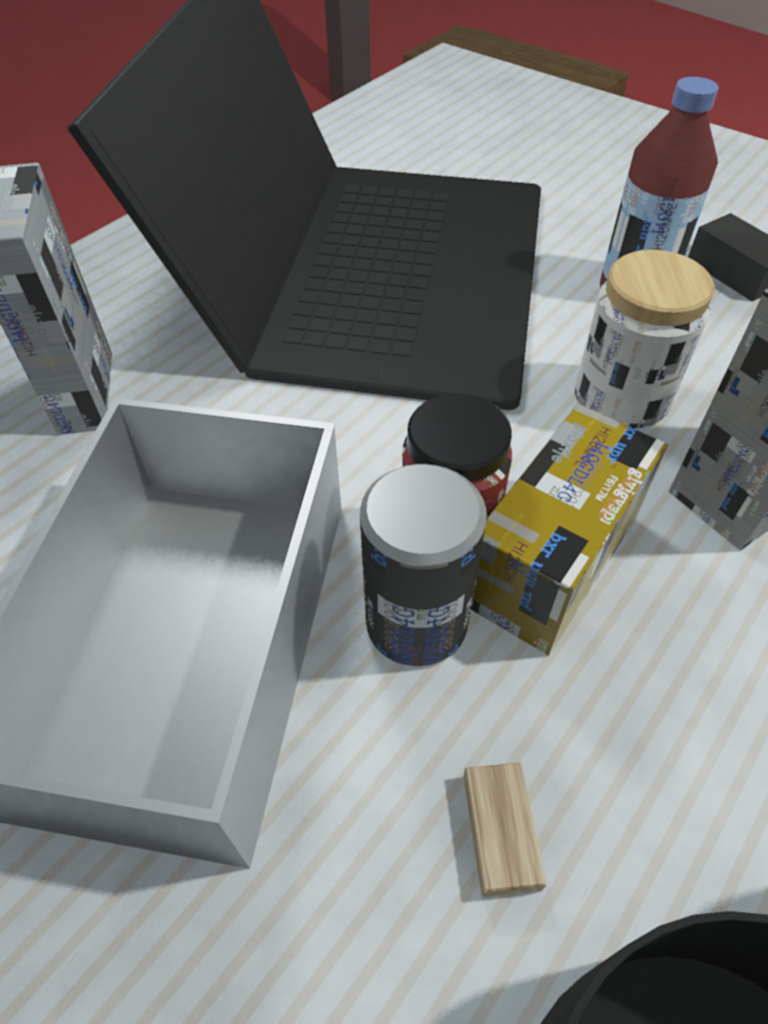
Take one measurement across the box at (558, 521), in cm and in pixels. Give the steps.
Physical size: about 15.2 cm
Opposite edges: (494, 623), (621, 423)
Apparent size = sqrt((621 - 494)^2 + (623 - 423)^2) = 237 px
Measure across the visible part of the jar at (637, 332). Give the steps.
Physical size: about 7.6 cm
Opposite edges: (593, 314), (691, 356)
Apparent size = sqrt((691 - 593)^2 + (356 - 314)^2) = 107 px
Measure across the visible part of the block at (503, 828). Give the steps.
Physical size: about 3.2 cm
Opposite edges: (472, 834), (533, 824)
Apparent size = sqrt((533 - 472)^2 + (834 - 824)^2) = 62 px
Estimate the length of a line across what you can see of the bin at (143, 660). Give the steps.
Physical size: about 25.5 cm
Opposite edges: (98, 840), (208, 409)
Apparent size = sqrt((208 - 98)^2 + (840 - 409)^2) = 445 px
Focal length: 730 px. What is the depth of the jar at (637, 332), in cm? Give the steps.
Depth = focal length * physical size / apparent size = 730 * 7.6 / 107 = 51.9 cm
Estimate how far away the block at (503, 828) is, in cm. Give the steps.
Depth = focal length * physical size / apparent size = 730 * 3.2 / 62 = 37.7 cm
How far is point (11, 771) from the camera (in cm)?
40.5
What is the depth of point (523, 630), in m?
0.456
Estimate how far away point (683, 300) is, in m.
0.491
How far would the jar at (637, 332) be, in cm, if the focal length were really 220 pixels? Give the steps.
Depth = focal length * physical size / apparent size = 220 * 7.6 / 107 = 15.6 cm
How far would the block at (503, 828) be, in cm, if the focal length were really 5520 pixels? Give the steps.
Depth = focal length * physical size / apparent size = 5520 * 3.2 / 62 = 284.9 cm
